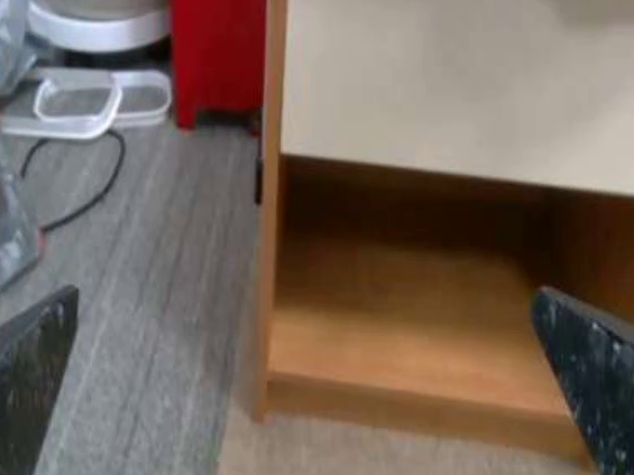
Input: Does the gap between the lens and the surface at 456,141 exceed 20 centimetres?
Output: Yep
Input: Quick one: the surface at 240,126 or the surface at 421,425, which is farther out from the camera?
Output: The surface at 240,126
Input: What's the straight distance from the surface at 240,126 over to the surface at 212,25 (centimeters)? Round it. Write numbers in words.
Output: Sixteen centimetres
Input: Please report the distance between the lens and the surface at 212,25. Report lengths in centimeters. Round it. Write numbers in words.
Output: Ninety-two centimetres
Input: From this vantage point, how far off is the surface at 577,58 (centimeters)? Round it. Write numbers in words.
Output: Forty-two centimetres
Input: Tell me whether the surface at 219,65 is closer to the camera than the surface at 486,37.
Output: Nope
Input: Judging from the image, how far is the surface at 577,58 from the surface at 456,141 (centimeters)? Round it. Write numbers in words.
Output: Nine centimetres
